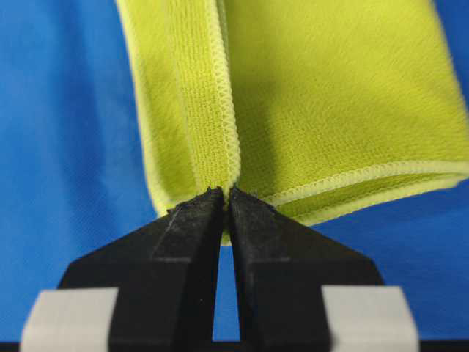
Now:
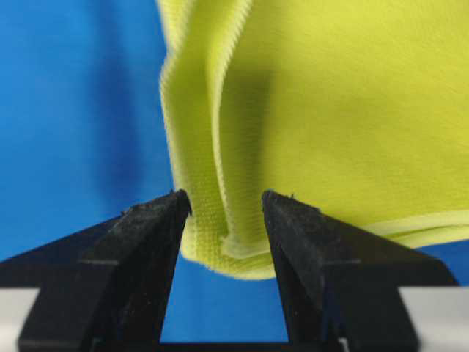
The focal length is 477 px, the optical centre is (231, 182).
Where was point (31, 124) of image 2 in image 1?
out of view
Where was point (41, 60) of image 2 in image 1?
out of view
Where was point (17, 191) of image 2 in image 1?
out of view
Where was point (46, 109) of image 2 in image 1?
out of view
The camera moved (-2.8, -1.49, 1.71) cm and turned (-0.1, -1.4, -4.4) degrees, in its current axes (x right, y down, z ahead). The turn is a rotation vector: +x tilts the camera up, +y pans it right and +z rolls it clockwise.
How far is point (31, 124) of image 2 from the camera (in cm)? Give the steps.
In image 1: out of view, so can't triangulate
Depth by eye ≈ 22.3 cm
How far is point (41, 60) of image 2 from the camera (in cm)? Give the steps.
In image 1: out of view, so can't triangulate
Depth by eye ≈ 22.5 cm
